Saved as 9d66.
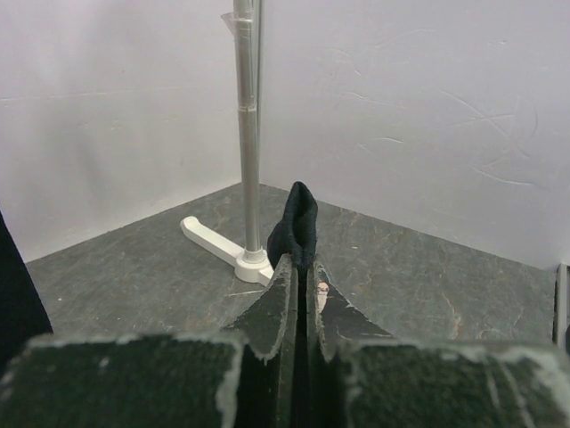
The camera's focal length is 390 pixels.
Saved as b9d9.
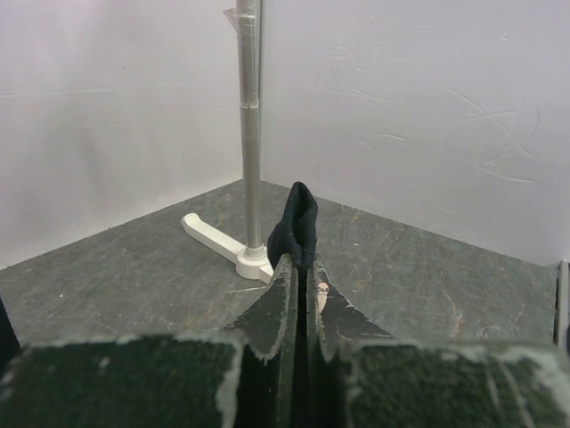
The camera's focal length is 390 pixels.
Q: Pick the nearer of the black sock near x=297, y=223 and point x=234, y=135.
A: black sock near x=297, y=223
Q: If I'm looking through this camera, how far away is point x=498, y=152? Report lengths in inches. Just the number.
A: 26.9
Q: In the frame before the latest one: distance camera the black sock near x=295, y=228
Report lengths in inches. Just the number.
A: 6.1
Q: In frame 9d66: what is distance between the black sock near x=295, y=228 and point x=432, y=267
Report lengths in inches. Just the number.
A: 22.3
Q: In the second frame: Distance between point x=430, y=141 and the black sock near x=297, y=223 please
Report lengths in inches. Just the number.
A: 26.4
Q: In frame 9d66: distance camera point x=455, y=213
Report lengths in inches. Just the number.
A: 29.9
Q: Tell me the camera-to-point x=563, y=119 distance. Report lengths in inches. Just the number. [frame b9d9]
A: 24.0
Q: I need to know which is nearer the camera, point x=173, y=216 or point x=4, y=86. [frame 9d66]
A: point x=4, y=86
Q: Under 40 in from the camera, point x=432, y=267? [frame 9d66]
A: yep
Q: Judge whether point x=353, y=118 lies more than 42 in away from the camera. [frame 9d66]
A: nope
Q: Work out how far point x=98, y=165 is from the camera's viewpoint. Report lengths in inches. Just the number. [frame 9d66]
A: 27.3
